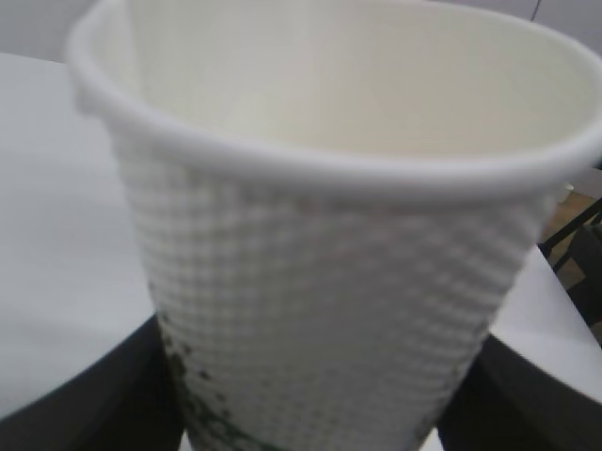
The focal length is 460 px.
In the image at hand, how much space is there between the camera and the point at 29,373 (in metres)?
0.21

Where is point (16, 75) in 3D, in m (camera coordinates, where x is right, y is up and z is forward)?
(-0.298, 0.141, 0.488)

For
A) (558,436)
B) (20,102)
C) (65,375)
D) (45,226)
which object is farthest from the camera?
(20,102)

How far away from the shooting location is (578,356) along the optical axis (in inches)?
11.03

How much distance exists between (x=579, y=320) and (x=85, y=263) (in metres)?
0.32

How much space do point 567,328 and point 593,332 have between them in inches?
1.63

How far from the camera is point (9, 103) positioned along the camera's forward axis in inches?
17.13

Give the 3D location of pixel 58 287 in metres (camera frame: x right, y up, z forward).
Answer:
(-0.136, -0.043, 0.263)

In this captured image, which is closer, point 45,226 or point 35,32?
point 45,226

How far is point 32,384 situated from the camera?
8.28 inches

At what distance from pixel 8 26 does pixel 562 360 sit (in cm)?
64.5

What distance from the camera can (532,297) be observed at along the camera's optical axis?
31.8 cm

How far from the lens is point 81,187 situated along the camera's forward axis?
0.35 metres

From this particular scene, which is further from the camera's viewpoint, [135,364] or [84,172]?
[84,172]

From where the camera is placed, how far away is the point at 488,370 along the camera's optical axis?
0.248ft

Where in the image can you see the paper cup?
(320, 236)

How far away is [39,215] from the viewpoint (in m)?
0.31

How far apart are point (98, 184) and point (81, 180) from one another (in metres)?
0.01
